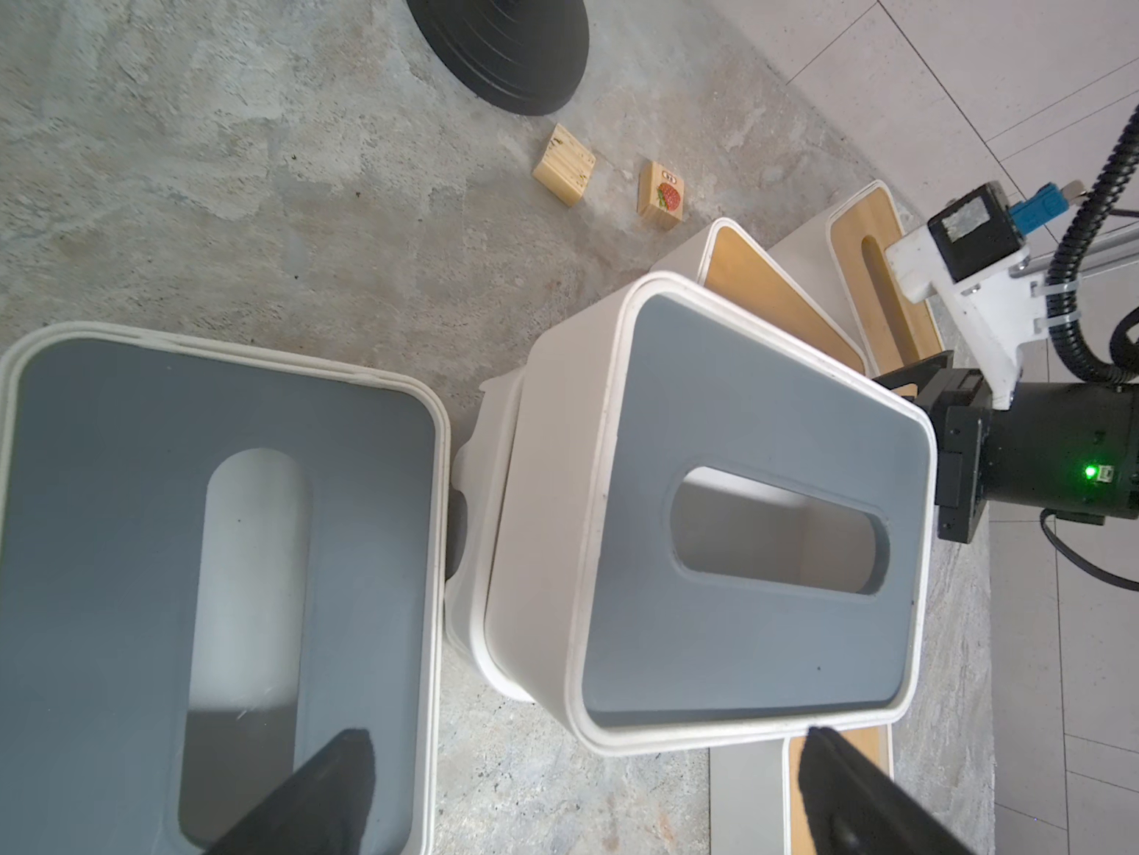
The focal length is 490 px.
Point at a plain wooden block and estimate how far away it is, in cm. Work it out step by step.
Position in the image: (565, 167)
Edge pixels: (553, 192), (578, 141)
Span in the image = sqrt((578 - 553)**2 + (192 - 141)**2) = 57 px
Physical span ~ 3.2 cm
Distance = focal length * physical span / span in the image = 490 * 3.2 / 57 = 27.5 cm
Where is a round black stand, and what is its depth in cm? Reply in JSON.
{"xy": [511, 47], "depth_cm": 27.5}
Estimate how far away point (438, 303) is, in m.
0.255
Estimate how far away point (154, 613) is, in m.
0.148
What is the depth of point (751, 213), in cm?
40.2
